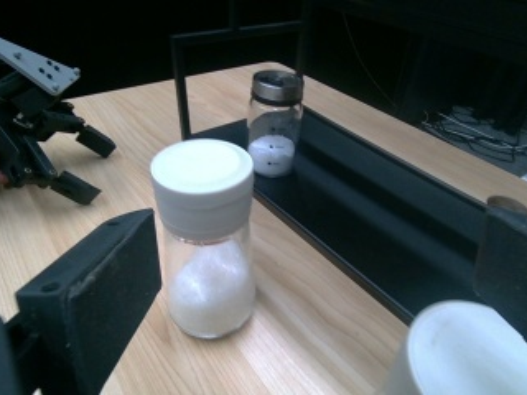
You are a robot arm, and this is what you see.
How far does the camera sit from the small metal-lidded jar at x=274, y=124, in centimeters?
About 34.6 cm.
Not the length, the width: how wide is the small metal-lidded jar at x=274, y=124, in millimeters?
About 53 mm.
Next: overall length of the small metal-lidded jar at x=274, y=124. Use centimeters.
About 10.6 cm.
